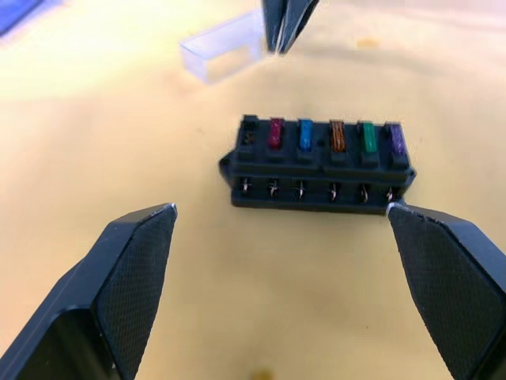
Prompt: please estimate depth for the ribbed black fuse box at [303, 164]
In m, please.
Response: Roughly 0.157 m.

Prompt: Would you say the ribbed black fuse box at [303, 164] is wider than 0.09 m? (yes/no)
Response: No.

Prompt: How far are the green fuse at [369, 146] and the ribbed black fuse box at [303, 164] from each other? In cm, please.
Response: That's roughly 3.4 cm.

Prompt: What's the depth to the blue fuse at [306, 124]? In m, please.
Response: Approximately 0.166 m.

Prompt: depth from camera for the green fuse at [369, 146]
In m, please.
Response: 0.155 m, roughly.

